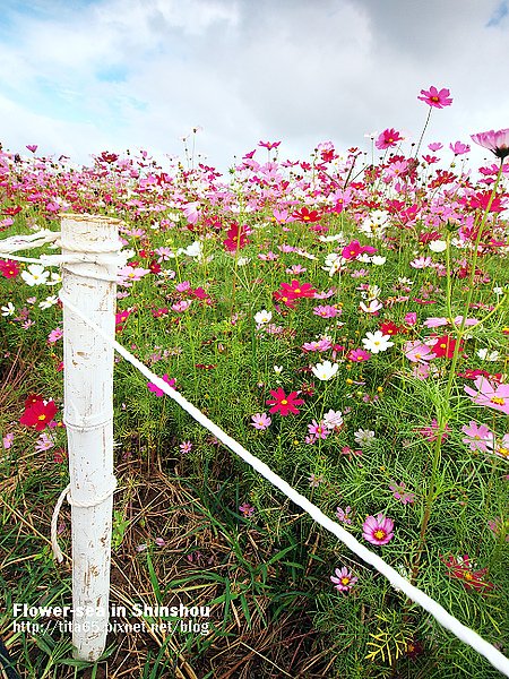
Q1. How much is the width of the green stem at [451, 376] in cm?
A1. 0.5

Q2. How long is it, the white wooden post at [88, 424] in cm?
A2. 60.3

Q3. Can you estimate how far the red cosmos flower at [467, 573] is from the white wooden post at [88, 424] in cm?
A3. 55.8

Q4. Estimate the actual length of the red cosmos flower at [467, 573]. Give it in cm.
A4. 8.5

